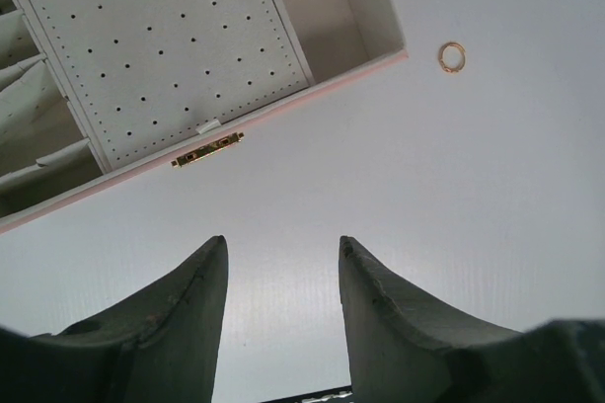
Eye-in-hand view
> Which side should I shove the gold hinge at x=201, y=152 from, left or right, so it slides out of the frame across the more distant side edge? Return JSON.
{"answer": "left"}
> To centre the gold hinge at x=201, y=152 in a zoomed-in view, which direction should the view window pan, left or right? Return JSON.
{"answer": "left"}
